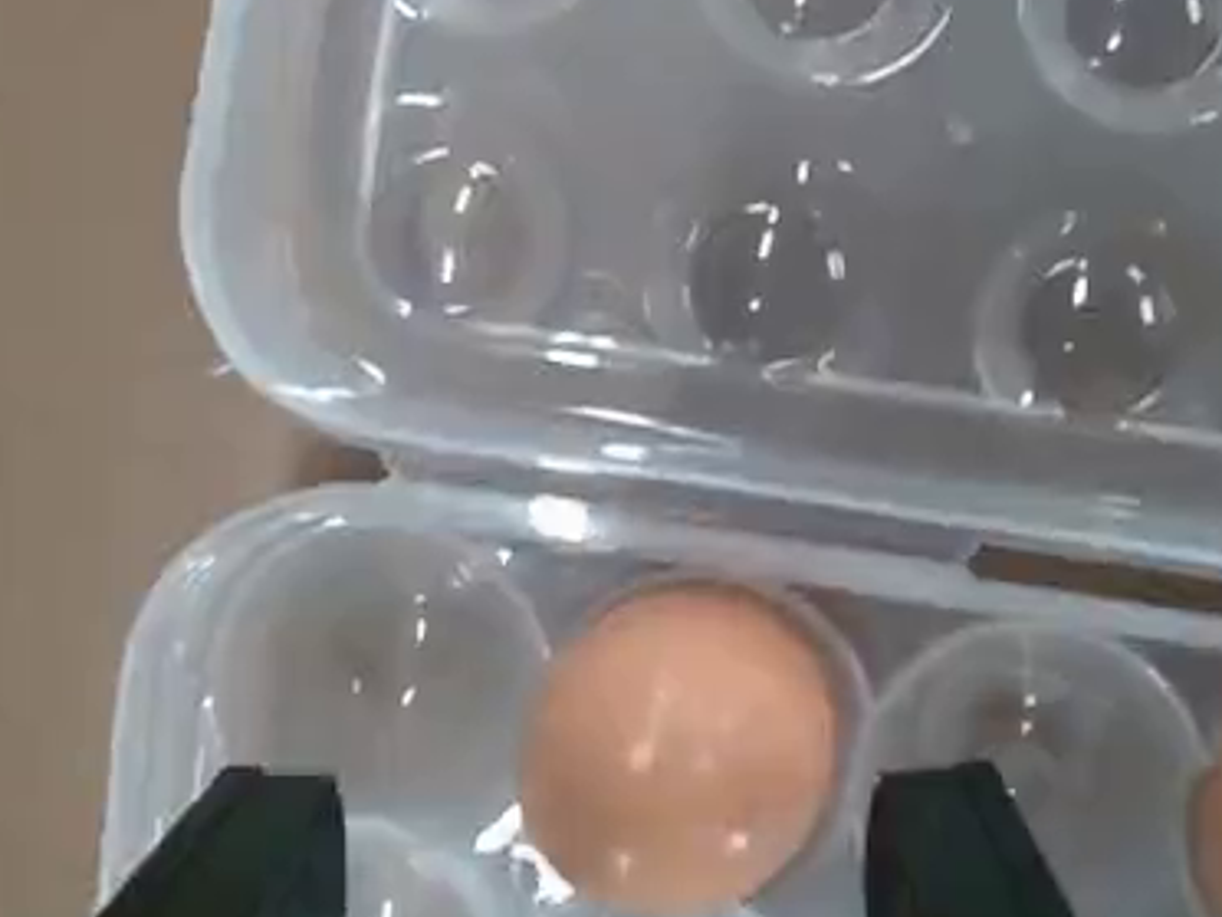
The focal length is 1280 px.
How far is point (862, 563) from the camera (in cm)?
17.1
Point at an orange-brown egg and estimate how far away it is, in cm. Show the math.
Location: (684, 747)
Edge pixels: (647, 911), (728, 586)
Size in the image = sqrt((728 - 647)^2 + (911 - 586)^2) = 335 px
True size: about 4.4 cm
Distance from the camera = focal length * true size / size in the image = 1280 * 4.4 / 335 = 16.8 cm
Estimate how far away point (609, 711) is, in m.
0.162
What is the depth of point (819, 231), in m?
0.183
